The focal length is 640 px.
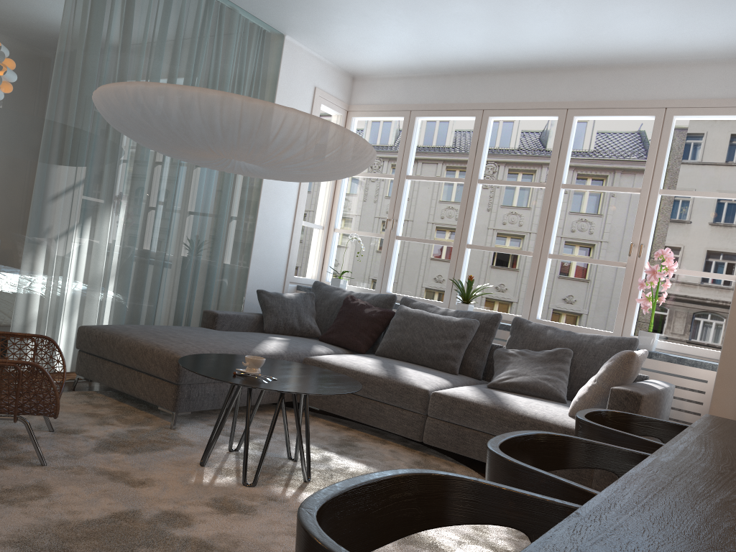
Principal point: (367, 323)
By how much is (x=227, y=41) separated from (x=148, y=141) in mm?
1843

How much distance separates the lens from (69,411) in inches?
134

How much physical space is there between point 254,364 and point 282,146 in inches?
39.4

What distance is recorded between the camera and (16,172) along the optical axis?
11.8 feet

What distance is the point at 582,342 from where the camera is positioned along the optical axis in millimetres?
4037

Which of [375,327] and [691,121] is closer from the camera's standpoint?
[375,327]

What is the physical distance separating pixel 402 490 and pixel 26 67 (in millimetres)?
3623

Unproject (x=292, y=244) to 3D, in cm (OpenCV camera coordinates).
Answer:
(-66, -70, 561)

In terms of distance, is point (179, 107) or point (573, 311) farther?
point (573, 311)

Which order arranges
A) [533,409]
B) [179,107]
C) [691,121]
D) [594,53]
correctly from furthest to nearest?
[691,121] → [594,53] → [533,409] → [179,107]

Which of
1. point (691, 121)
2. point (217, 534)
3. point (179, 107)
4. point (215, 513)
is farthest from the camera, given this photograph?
point (691, 121)

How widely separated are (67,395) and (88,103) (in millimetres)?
1775

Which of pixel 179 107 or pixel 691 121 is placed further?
pixel 691 121

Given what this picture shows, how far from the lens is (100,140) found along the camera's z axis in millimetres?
3985

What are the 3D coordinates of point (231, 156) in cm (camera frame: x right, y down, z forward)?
(-66, -82, 309)

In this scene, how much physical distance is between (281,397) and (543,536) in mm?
2063

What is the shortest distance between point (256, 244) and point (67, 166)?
1707 mm

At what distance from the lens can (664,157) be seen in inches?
173

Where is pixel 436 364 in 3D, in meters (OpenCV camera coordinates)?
(0.46, 0.27, 4.30)

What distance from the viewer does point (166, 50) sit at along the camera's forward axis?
425 cm

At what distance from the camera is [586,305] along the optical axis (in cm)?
5724

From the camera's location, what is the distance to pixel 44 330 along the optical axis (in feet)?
12.8

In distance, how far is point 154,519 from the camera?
2.25m
